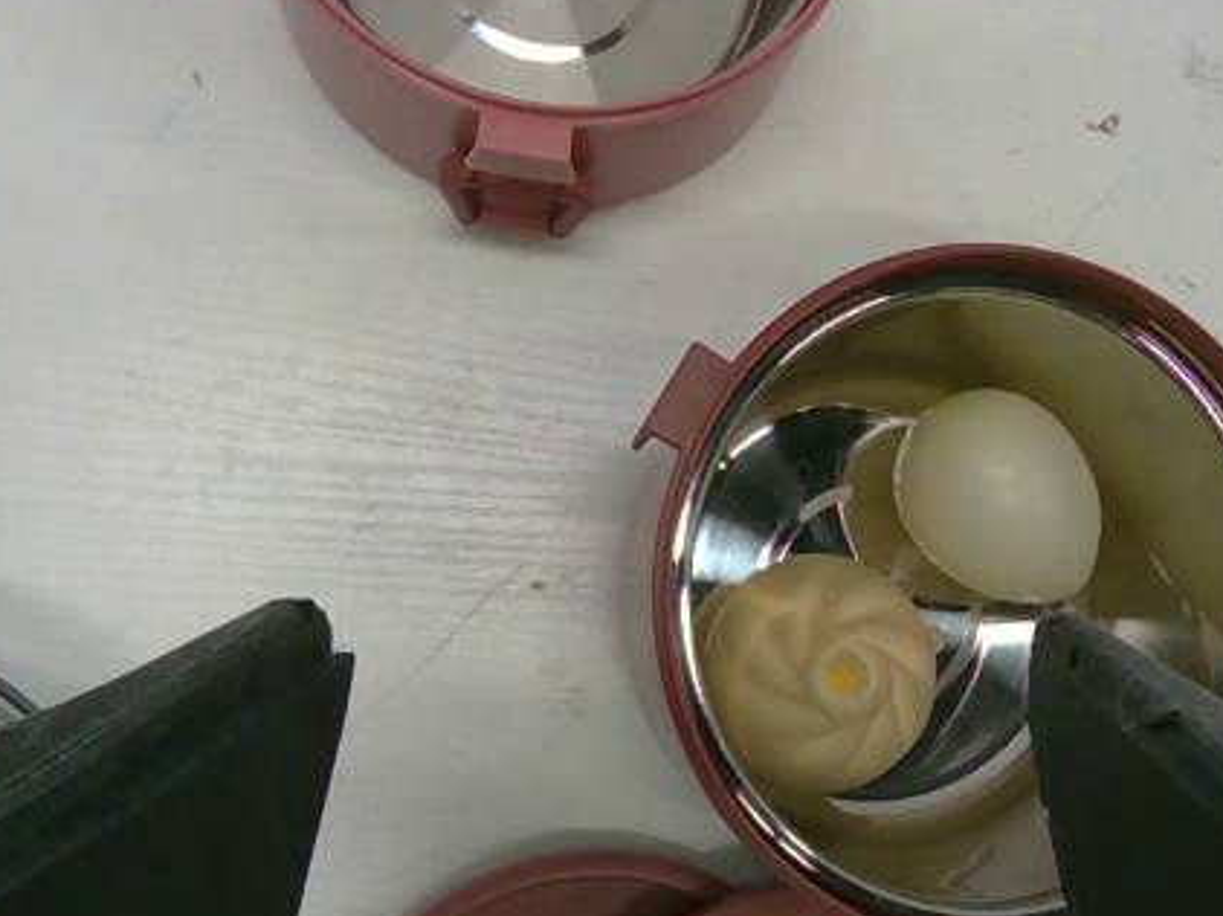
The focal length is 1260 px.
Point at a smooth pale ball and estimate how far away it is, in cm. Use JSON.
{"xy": [995, 473], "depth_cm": 30.7}
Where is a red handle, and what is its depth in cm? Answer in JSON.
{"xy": [508, 181], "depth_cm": 29.8}
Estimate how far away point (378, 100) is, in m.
0.299
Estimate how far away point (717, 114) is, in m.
0.305
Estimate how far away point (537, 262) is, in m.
0.337
